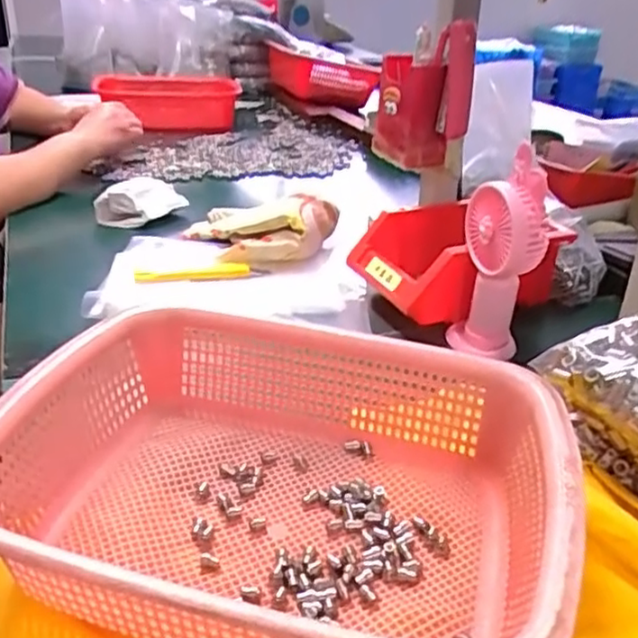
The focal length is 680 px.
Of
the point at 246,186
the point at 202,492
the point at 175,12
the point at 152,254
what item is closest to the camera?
the point at 202,492

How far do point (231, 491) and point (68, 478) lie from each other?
95 mm

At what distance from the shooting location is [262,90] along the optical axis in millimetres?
1725

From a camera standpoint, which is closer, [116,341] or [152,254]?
[116,341]

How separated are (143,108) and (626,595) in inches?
49.04

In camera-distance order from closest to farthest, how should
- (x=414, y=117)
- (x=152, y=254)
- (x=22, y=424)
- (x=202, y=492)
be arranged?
(x=22, y=424)
(x=202, y=492)
(x=414, y=117)
(x=152, y=254)

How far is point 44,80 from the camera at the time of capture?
1.98 meters

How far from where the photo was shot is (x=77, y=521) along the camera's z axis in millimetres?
384

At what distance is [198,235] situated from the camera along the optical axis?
77.7 centimetres

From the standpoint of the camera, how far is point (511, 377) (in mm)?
405

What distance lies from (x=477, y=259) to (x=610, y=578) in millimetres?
277

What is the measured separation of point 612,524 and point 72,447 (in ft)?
1.04

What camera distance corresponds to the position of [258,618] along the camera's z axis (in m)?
0.26

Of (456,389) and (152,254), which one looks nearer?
(456,389)

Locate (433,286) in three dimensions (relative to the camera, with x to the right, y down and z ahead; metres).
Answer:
(0.101, -0.029, 0.597)

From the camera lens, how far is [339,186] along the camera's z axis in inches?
44.06

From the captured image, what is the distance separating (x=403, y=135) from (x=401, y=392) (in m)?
0.34

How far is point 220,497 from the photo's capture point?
40.8 cm

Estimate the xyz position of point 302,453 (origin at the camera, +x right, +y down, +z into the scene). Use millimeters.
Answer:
(-11, 89, 446)

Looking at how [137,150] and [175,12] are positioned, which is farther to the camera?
[175,12]

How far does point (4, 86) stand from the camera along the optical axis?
120.3cm

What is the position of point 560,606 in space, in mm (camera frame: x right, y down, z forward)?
(94, 113, 265)

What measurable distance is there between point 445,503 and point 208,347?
0.607 feet
